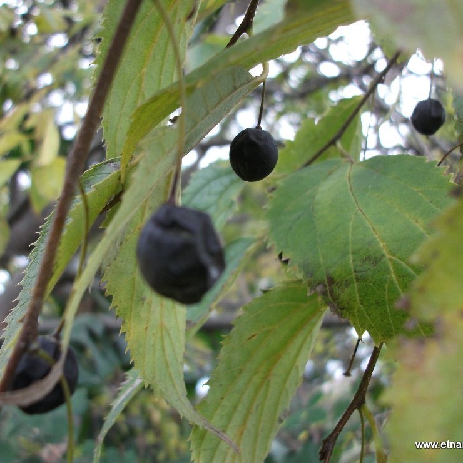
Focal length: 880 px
How far is the green leaf at pixel column 136, row 296 to the black fruit on stem at pixel column 179, row 254, in inches? 1.3 inches
What depth does the camera see the thin twig at pixel column 356, row 109 at, in inches? 6.6 inches
What distance separates the elongated narrow leaf at pixel column 69, row 244 from the camera, in inches? 4.3 inches
Could you estimate how far the spot at column 354, row 134 is from the camera, in inches? 7.1 inches
The black fruit on stem at pixel column 179, row 254 closer than the green leaf at pixel column 136, row 296? yes
How do the spot at column 375, row 295 and the spot at column 197, row 201 compare, which is closer to the camera? the spot at column 375, row 295
The spot at column 178, row 276 is how far from the camera, in inches? 3.7 inches
Could you work out the distance between the elongated narrow leaf at pixel column 69, row 244 and the thin twig at pixel column 356, row 109, in inches? 3.1 inches
